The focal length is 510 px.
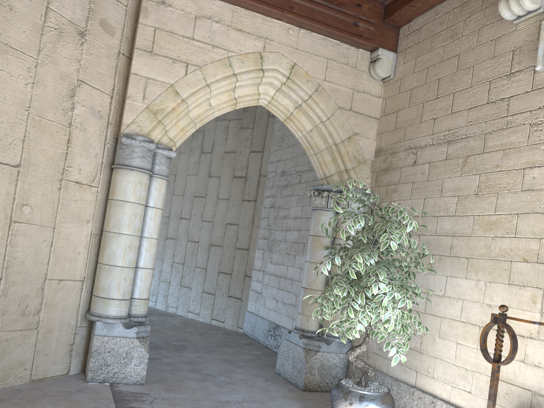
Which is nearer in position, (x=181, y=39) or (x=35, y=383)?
(x=35, y=383)

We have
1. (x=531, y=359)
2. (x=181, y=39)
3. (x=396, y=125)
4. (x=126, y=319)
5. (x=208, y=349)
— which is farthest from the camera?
(x=208, y=349)

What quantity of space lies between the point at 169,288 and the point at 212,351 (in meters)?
2.70

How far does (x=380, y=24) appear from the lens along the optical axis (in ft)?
14.4

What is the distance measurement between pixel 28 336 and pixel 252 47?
8.73 feet

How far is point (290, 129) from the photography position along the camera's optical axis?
4.45 meters

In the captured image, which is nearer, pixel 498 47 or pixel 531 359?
pixel 531 359

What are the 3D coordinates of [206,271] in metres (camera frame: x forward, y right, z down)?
(7.23, -0.94, 0.97)

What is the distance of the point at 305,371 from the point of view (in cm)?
409

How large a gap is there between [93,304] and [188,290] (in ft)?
12.7

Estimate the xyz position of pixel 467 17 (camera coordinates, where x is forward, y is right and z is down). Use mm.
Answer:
(3696, 1392, -1321)

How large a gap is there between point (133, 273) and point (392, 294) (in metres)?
1.88

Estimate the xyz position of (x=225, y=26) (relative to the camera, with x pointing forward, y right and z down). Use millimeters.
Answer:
(4007, -361, -1370)

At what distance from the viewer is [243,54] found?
13.3ft

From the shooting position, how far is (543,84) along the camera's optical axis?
2981 millimetres

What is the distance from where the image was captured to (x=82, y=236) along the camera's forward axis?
3592 millimetres

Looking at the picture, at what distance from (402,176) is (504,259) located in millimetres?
1242

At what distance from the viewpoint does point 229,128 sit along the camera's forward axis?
24.4ft

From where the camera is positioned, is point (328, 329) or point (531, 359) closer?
point (531, 359)

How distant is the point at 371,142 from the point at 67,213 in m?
2.56

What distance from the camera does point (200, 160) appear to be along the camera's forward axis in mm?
7699

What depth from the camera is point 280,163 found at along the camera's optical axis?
21.2ft

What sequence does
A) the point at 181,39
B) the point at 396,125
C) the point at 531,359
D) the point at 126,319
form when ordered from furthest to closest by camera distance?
the point at 396,125, the point at 181,39, the point at 126,319, the point at 531,359
